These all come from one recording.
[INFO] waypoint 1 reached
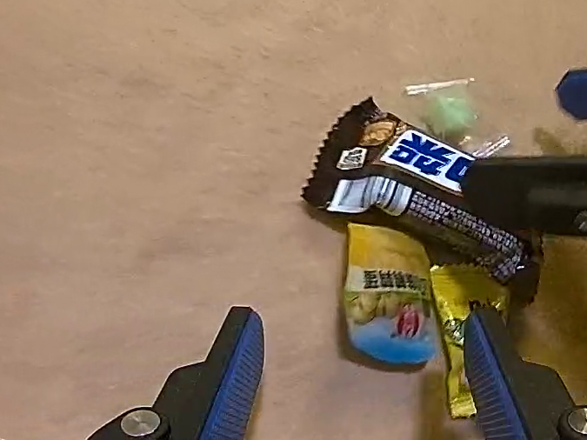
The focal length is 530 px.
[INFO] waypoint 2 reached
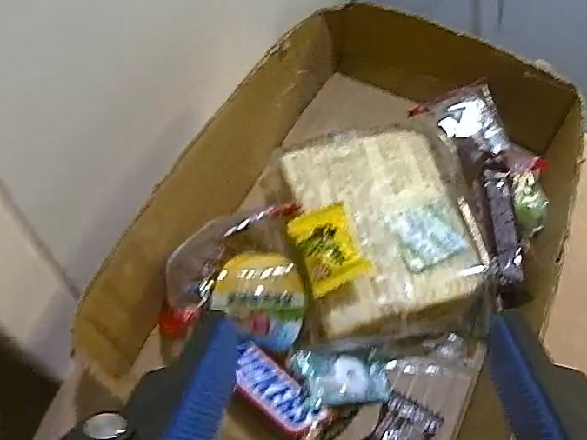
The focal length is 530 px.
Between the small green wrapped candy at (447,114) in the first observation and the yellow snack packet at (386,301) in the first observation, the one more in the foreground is the yellow snack packet.
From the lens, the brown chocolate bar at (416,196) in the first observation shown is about sixteen centimetres away.
